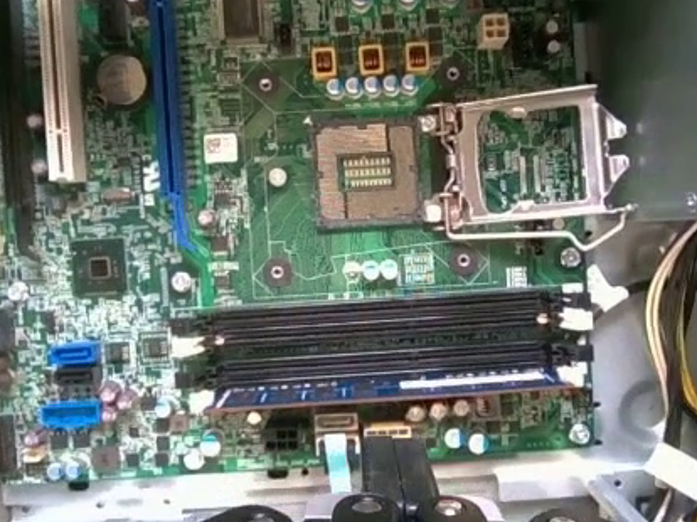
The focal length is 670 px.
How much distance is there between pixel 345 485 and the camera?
0.842 feet

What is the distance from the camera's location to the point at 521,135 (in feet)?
0.877

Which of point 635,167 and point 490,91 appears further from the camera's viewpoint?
point 490,91

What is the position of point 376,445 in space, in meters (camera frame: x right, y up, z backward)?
(0.007, -0.044, -0.159)

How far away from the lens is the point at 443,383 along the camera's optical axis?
0.805 ft

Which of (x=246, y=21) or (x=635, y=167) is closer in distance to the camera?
(x=635, y=167)

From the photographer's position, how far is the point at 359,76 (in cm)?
26.5

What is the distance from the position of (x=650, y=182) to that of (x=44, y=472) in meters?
0.259

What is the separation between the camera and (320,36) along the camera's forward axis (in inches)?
10.43

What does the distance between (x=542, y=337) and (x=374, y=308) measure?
6.8 cm

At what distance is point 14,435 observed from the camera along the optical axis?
0.884 ft

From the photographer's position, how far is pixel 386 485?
0.134 m

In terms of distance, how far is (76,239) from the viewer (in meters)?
0.268

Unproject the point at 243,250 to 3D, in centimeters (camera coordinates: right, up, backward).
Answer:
(-4.2, 0.4, -26.9)

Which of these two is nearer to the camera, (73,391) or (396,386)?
(396,386)

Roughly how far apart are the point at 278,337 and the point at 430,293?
0.207 ft

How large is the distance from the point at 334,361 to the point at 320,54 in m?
0.121

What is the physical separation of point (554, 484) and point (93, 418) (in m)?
0.191

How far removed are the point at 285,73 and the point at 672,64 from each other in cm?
14.1

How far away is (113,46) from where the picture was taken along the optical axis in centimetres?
26.3

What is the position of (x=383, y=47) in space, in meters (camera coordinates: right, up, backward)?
(0.014, 0.084, -0.260)
